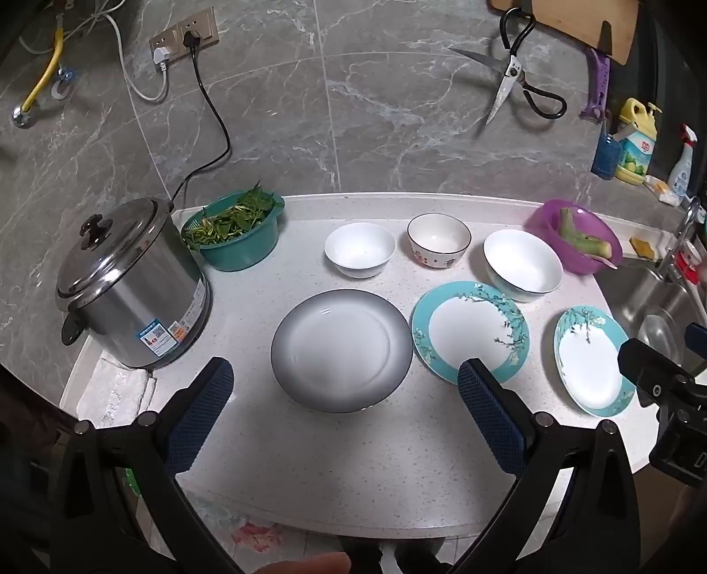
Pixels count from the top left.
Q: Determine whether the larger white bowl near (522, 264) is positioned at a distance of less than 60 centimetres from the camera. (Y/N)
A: Y.
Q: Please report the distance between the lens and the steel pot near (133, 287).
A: It's roughly 0.280 metres from the lens.
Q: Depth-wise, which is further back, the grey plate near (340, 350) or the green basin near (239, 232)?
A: The green basin is further.
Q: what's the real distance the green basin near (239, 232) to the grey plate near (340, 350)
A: That's roughly 0.301 metres.
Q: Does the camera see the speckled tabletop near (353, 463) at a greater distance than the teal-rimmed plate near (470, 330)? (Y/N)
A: N.
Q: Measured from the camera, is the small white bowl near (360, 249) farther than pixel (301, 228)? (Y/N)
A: N.
